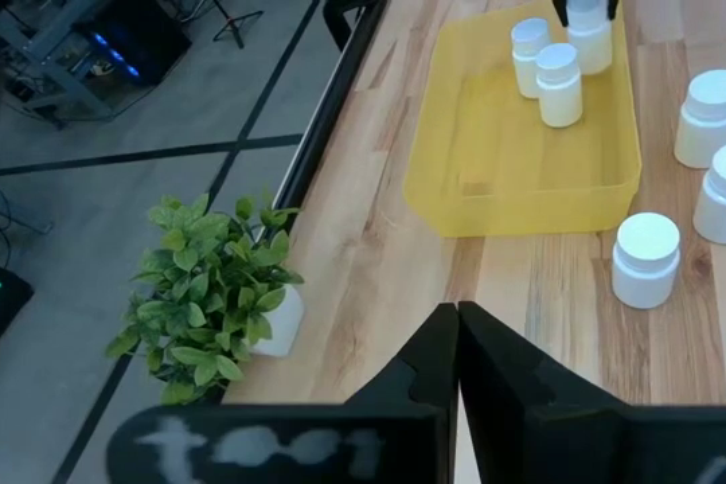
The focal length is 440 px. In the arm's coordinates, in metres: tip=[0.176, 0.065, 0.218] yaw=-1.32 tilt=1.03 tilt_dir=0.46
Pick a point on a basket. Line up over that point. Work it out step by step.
Basket: at (512, 162)
Spot straight below the gripper: (551, 474)
Offset right in the image ≈ 0.013 m (measured in the arm's xy plane; from this camera angle, the point appears left of the landing spot)
Offset up in the image ≈ 0.275 m
Image right, in the arm's axes = (cos(yaw), sin(yaw)) = (cos(-1.32), sin(-1.32)) = (0.248, -0.969)
Image up, in the arm's axes = (-sin(yaw), cos(yaw)) = (0.969, 0.248)
Move = offset right × image right + offset up × image up = 0.013 × (0.248, -0.969) + 0.275 × (0.969, 0.248) = (0.270, 0.056) m
New position = tip + move = (0.176, 0.065) + (0.270, 0.056) = (0.446, 0.121) m
Length of the move = √(0.270² + 0.056²) = 0.276 m
Lined up before the move (within 0.02 m)? 0.276 ≥ 0.02, so no
